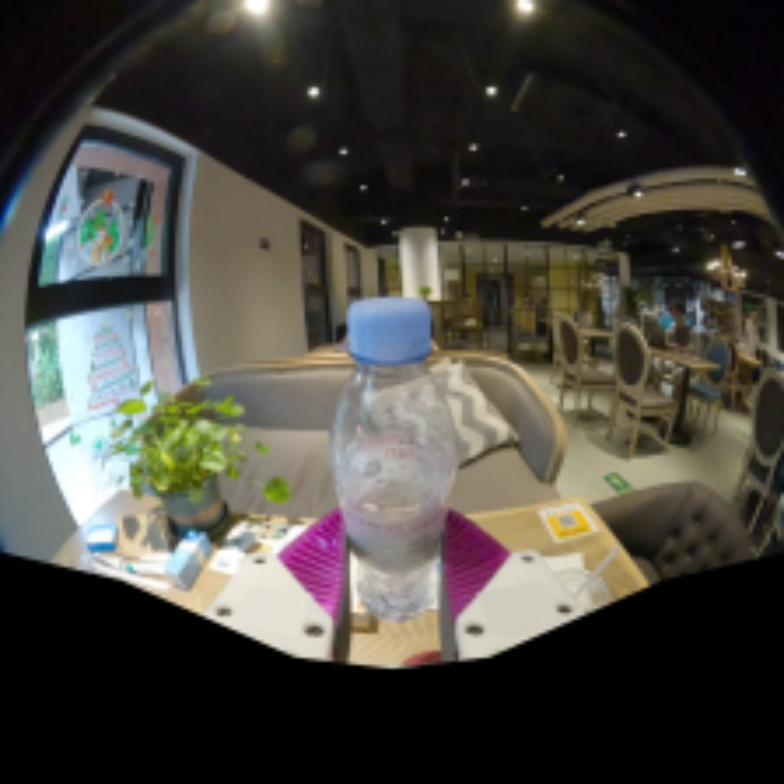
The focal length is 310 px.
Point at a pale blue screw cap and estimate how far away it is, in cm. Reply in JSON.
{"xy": [390, 330], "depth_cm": 8.0}
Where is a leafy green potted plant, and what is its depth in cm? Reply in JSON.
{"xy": [169, 449], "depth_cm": 38.5}
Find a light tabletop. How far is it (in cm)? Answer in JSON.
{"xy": [621, 572], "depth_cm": 30.2}
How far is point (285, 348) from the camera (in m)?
2.946
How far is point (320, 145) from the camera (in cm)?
228.5
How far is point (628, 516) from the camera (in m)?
0.544
